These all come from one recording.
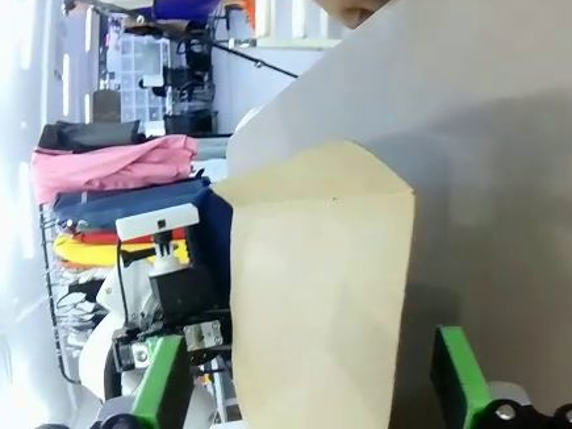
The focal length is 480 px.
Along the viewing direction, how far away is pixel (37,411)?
Around 4.179 metres.
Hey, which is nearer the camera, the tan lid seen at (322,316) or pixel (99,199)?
The tan lid seen at (322,316).
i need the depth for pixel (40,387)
Around 4.461 metres.
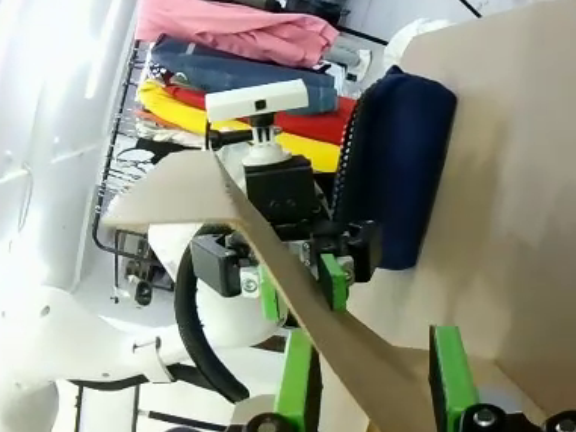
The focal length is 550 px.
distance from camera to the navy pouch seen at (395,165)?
Around 0.549 metres.
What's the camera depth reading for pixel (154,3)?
Around 1.806 metres.
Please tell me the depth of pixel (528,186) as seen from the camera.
Around 0.385 metres.
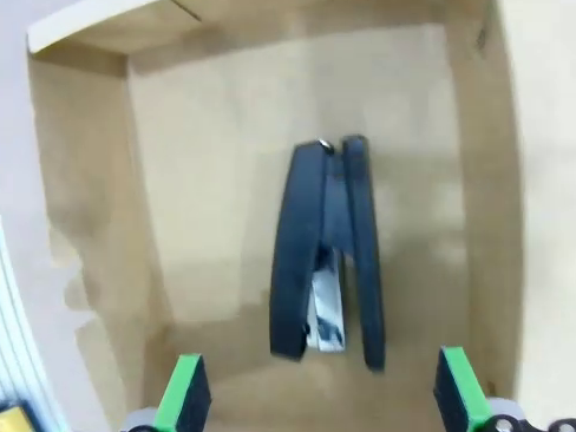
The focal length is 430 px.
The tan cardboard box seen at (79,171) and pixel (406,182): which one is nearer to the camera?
The tan cardboard box seen at (79,171).
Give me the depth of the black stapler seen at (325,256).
Around 0.213 metres.
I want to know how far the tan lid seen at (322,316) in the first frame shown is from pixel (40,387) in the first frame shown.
Around 5.381 metres.
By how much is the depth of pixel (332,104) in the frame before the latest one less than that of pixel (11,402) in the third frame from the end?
1.783 metres.
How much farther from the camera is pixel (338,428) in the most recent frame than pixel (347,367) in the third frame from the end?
0.070 metres.
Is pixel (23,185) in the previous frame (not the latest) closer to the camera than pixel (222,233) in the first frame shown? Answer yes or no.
No.
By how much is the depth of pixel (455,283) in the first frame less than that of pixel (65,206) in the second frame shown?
5.083 metres.
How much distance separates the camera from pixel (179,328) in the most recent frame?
Around 0.253 metres.
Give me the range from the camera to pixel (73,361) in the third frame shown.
Around 0.170 metres.
